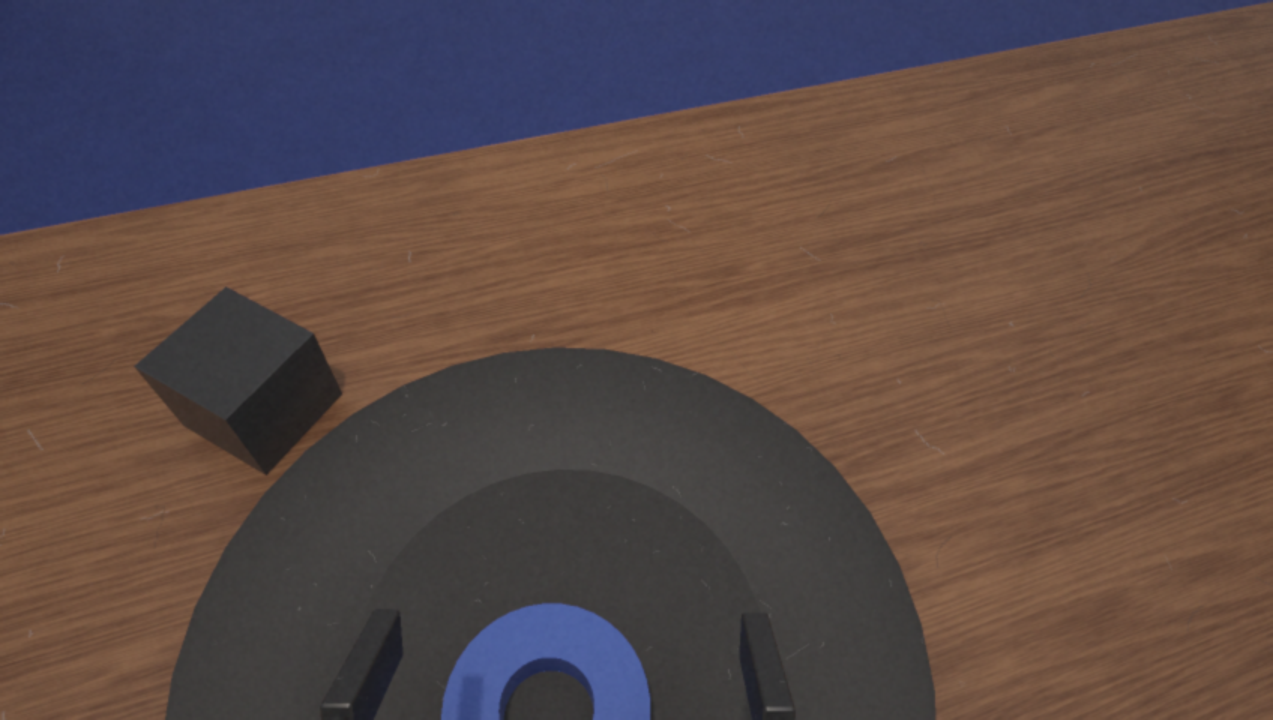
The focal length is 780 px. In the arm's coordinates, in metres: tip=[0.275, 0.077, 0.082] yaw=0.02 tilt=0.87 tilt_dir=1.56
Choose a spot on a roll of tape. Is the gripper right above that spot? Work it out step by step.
Roll of tape: at (544, 651)
Where the gripper would land, going straight down: below the picture
Gap right in the picture ≈ -0.012 m
Gap up in the picture ≈ 0.021 m
Picture right, in the arm's axes = (cos(yaw), sin(yaw)) = (cos(0.02), sin(0.02)) = (1.000, 0.020)
Picture up, in the arm's axes = (-sin(yaw), cos(yaw)) = (-0.020, 1.000)
Move = gap right × picture right + gap up × picture up = -0.012 × (1.000, 0.020) + 0.021 × (-0.020, 1.000) = (-0.012, 0.021) m
Target = tip + move = (0.275, 0.077) + (-0.012, 0.021) = (0.263, 0.098) m
Length of the move = √((-0.012)² + 0.021²) = 0.024 m
Lined up (within 0.02 m)? 0.024 ≥ 0.02, so no
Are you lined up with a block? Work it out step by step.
Block: at (242, 378)
Where the gripper would land, going straight down: below the picture
Gap right in the picture ≈ -0.133 m
Gap up in the picture ≈ 0.114 m
Picture right, in the arm's axes = (cos(yaw), sin(yaw)) = (cos(0.02), sin(0.02)) = (1.000, 0.020)
Picture up, in the arm's axes = (-sin(yaw), cos(yaw)) = (-0.020, 1.000)
Move = gap right × picture right + gap up × picture up = -0.133 × (1.000, 0.020) + 0.114 × (-0.020, 1.000) = (-0.135, 0.111) m
Target = tip + move = (0.275, 0.077) + (-0.135, 0.111) = (0.140, 0.188) m
Length of the move = √((-0.135)² + 0.111²) = 0.175 m
Lined up (within 0.02 m)? 0.175 ≥ 0.02, so no
